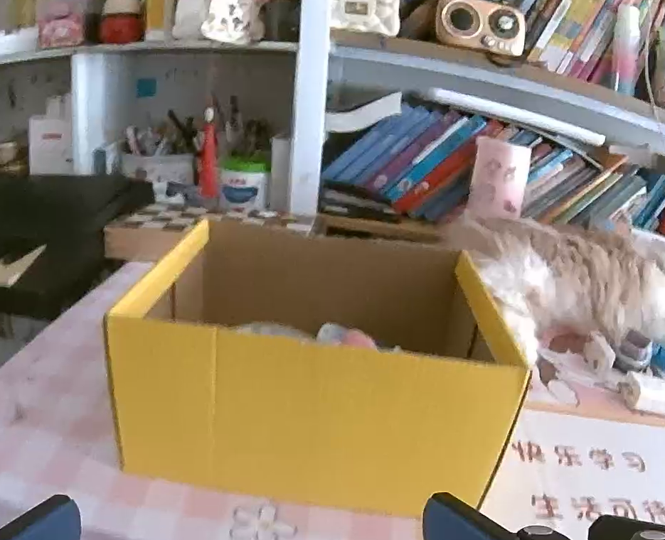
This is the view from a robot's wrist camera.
If I drew a straight line from the surface at (68, 452) to the surface at (417, 234), how long would it be? (Unit: centimeters) Use a full sentence. Answer: The direct distance between the surface at (68, 452) and the surface at (417, 234) works out to 61.0 centimeters.
Report the depth value at the surface at (182, 386). (Unit: centimeters) Use a full sentence. Answer: The surface at (182, 386) sits 28.0 centimeters from the camera.
Tell me how far into the scene the surface at (68, 452) sits, measured from the camera. (Unit: centimeters) Use a full sentence. Answer: The surface at (68, 452) lies at roughly 31.5 centimeters from the camera.
What's the length of the vector from the surface at (182, 386) to the surface at (612, 239)? (Unit: centimeters) Use a full sentence. Answer: Between the surface at (182, 386) and the surface at (612, 239), the distance is 62.6 centimeters.
farther from camera: the surface at (625, 395) than the surface at (417, 234)? Answer yes or no. Answer: no
